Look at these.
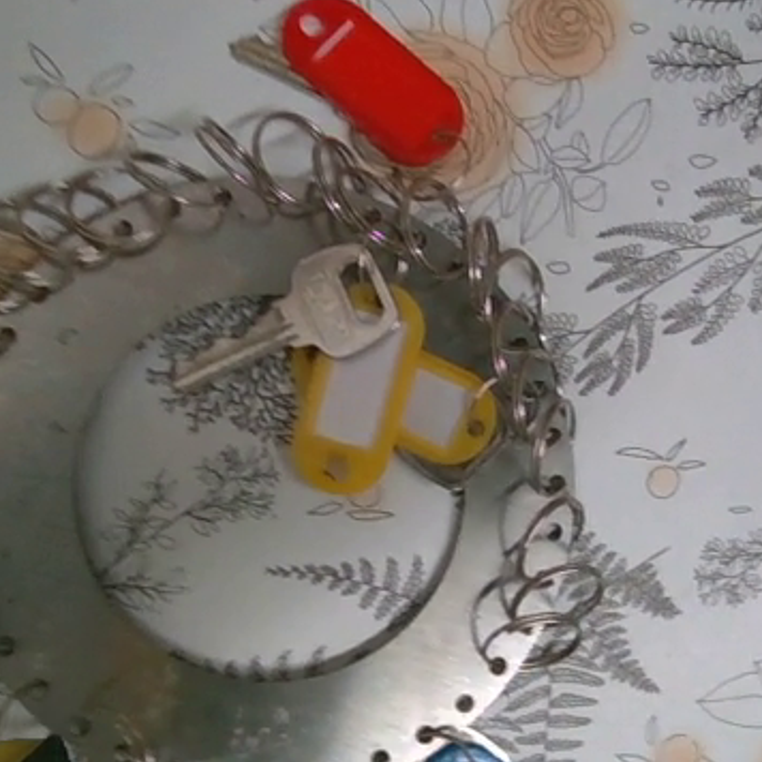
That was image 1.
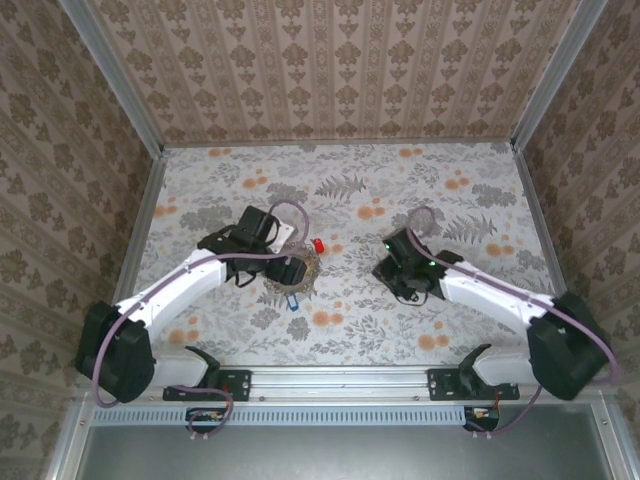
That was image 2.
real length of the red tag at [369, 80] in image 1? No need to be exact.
roughly 2 inches
